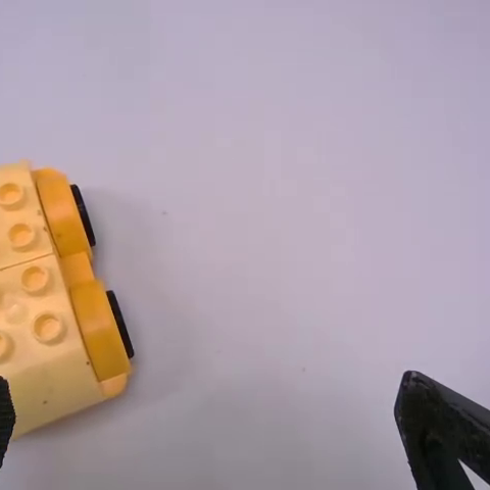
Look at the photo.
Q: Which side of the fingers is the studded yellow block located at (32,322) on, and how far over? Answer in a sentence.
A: The TCP must translate sideways to align with the studded yellow block located at (32,322), by 51 mm left.
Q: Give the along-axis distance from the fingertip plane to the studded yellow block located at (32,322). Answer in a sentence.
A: The studded yellow block located at (32,322) lies ahead of the gripper tips, along the gripper axis, by 28 mm.
